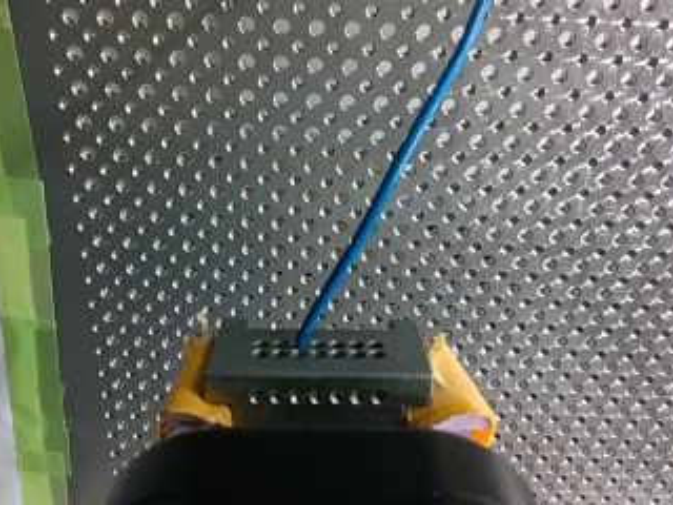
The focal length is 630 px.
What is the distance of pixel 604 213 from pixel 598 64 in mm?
94

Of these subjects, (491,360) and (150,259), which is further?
(491,360)

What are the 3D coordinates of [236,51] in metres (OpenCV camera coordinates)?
(-0.058, -0.116, 0.367)

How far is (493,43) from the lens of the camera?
1.202 ft

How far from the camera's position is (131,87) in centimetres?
37.5

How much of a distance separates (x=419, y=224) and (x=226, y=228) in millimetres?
127

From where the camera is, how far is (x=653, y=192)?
40.6 centimetres

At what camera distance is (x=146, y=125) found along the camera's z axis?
0.388 m

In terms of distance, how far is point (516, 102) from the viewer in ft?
1.248

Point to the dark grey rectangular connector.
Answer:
[320,360]

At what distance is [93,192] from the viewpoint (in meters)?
0.404

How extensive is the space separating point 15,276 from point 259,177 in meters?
0.188

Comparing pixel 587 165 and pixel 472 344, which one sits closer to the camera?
pixel 587 165

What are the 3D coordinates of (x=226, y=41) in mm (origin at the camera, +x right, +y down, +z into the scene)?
(-63, -121, 364)

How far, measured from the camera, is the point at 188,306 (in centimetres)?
44.2

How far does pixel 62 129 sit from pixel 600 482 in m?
0.480

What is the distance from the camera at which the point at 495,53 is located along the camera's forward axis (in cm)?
36.8

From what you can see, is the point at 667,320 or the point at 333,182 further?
the point at 667,320

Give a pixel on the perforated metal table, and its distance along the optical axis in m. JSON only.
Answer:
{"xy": [598, 264], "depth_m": 0.428}
